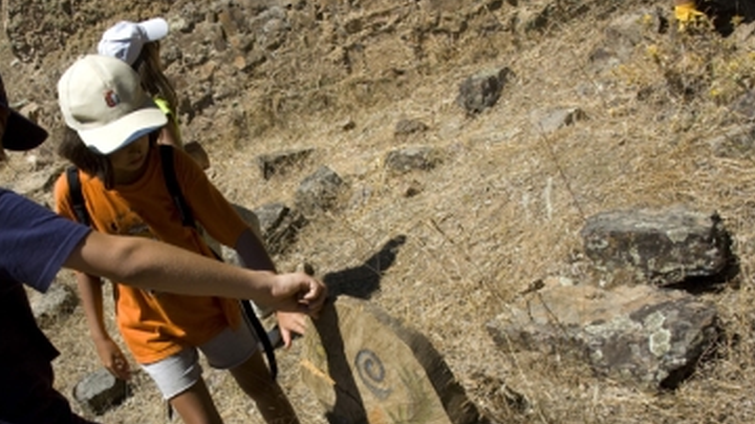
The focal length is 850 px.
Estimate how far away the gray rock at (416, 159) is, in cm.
516.8
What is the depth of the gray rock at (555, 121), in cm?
464.8
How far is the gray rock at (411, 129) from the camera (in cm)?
569.1
